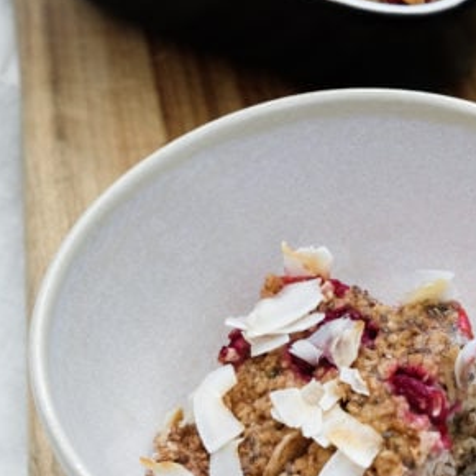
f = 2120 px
Measure the straight-line distance from the baked raspberry porridge at column 345, row 429 to the coconut flake at column 279, row 311. No need to be exact. Answer in a sentence. -> In the real scene, the baked raspberry porridge at column 345, row 429 and the coconut flake at column 279, row 311 are separated by 4 cm, point to point.
Measure the straight-line distance from the toasted coconut chip at column 215, row 409 to the white ceramic bowl at column 376, row 228. No need to be exact. Answer in a sentence. -> The Euclidean distance from the toasted coconut chip at column 215, row 409 to the white ceramic bowl at column 376, row 228 measures 8 cm.
I want to know how far the toasted coconut chip at column 215, row 409 is from the camera. No need to be exact. Answer in a sentence. -> The distance from the camera to the toasted coconut chip at column 215, row 409 comes out to 49 cm.
